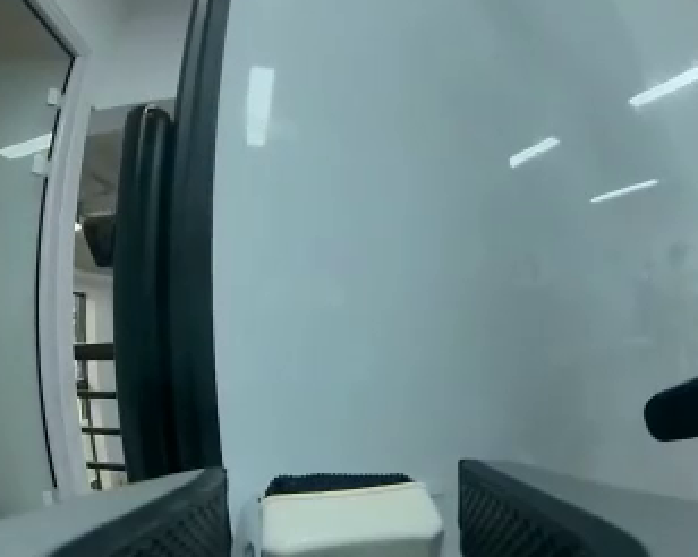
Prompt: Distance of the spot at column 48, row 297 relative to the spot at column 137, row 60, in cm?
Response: 118.8 centimetres.

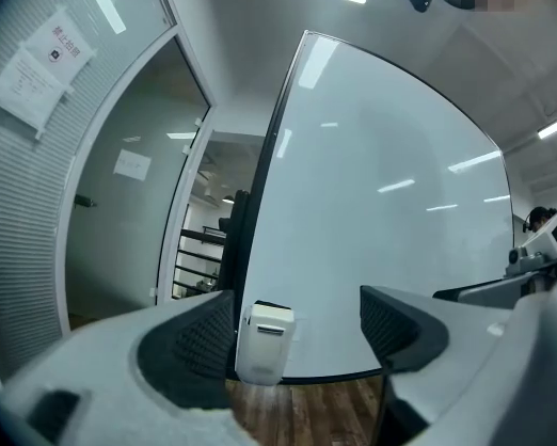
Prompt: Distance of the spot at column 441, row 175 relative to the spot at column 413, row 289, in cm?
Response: 29.3 centimetres.

